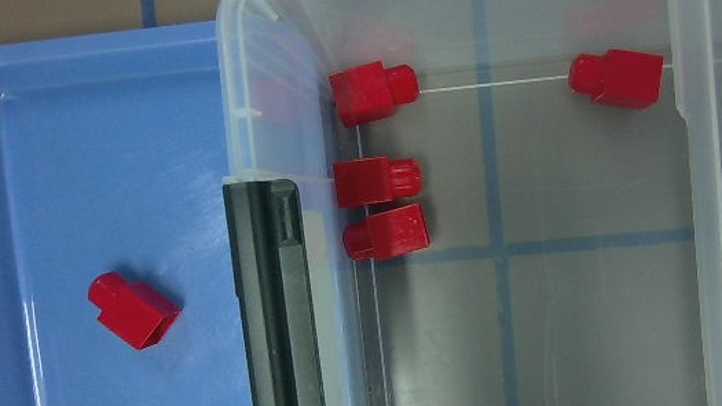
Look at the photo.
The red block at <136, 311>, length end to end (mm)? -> 60
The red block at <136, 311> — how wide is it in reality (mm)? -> 38
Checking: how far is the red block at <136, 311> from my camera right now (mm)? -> 442
